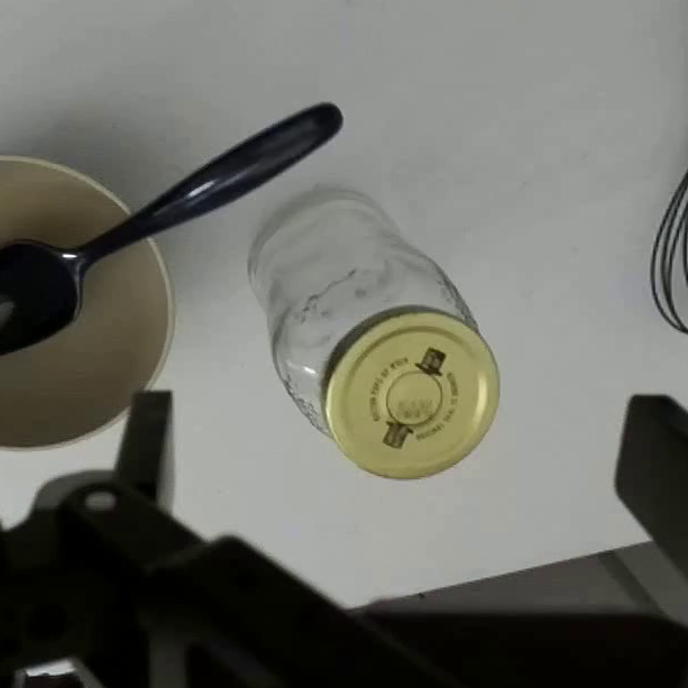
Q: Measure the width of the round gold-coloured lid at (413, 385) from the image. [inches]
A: Roughly 2.5 in.
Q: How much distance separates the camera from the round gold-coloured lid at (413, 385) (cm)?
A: Roughly 29.9 cm.
